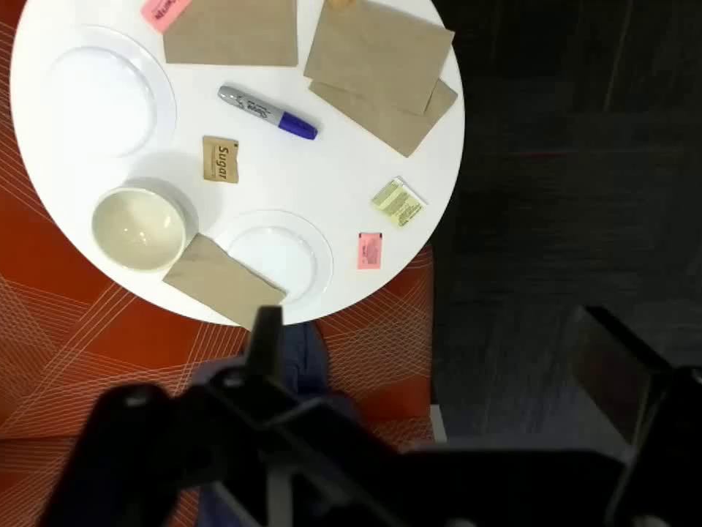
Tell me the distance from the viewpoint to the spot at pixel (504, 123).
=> 151.0 cm
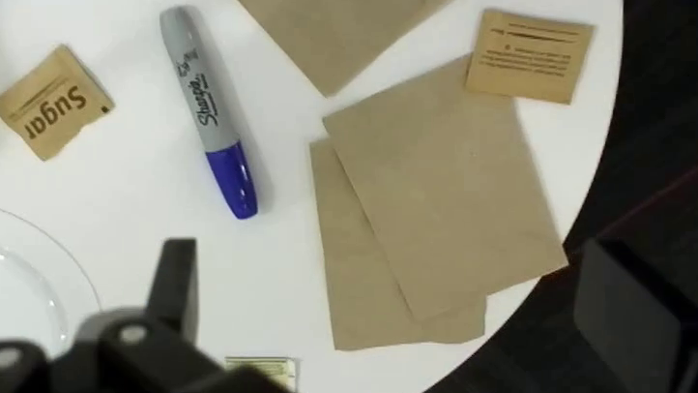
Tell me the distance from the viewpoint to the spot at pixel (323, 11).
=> 40.2 cm
